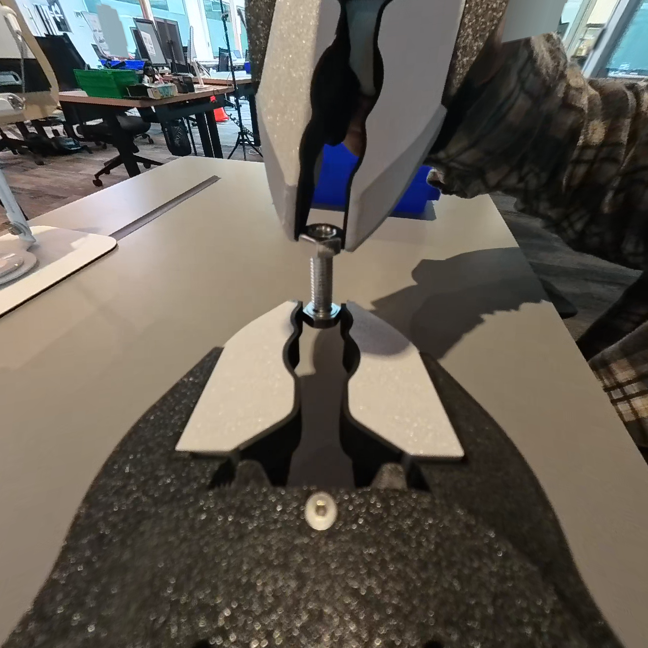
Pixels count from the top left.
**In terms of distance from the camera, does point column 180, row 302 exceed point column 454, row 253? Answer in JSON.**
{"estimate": false}

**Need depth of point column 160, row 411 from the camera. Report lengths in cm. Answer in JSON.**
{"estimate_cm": 7.1}

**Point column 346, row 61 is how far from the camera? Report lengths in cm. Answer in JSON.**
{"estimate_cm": 10.8}

